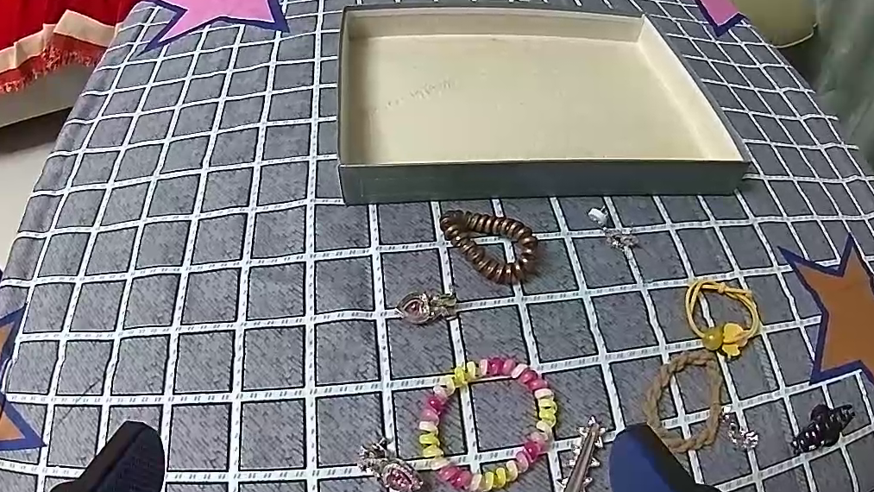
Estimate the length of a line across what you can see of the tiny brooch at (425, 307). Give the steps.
True size ≈ 3.1 cm
Edges: (400, 314), (455, 300)
Size in pixels = √((455 - 400)² + (314 - 300)²) = 57 px
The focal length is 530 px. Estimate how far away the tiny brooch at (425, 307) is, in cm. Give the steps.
Depth = focal length × true size / size in pixels = 530 × 3.1 / 57 = 28.8 cm
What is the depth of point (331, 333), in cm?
28.5
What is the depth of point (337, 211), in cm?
33.3
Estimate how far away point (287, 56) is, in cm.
44.0
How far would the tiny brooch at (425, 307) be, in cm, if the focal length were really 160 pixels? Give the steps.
Depth = focal length × true size / size in pixels = 160 × 3.1 / 57 = 8.7 cm
